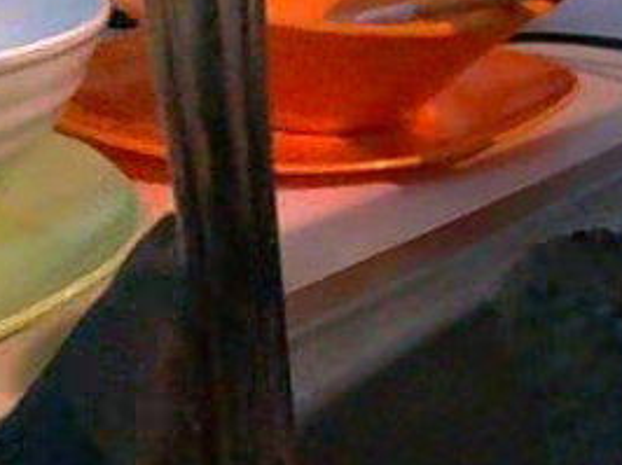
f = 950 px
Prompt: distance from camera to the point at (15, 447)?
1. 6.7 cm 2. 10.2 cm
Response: 1

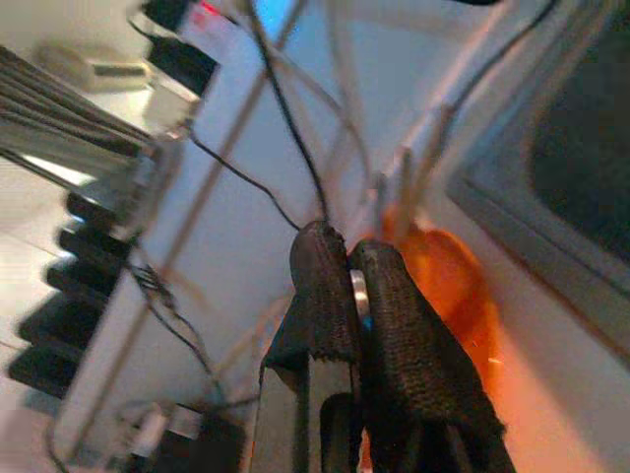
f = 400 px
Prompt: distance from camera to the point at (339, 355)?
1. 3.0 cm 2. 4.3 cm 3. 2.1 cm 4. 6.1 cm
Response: 4

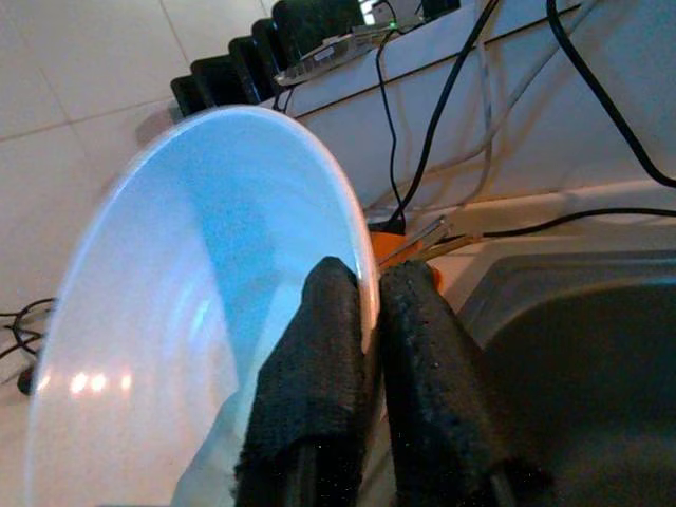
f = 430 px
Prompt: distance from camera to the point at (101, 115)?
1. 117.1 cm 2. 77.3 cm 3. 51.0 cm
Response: 2

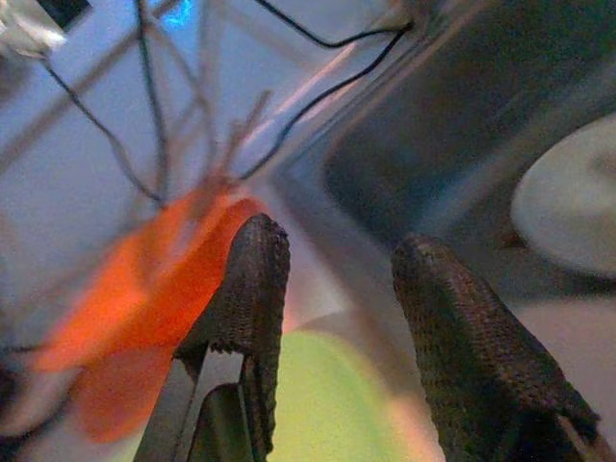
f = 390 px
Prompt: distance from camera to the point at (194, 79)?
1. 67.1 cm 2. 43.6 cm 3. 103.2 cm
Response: 2

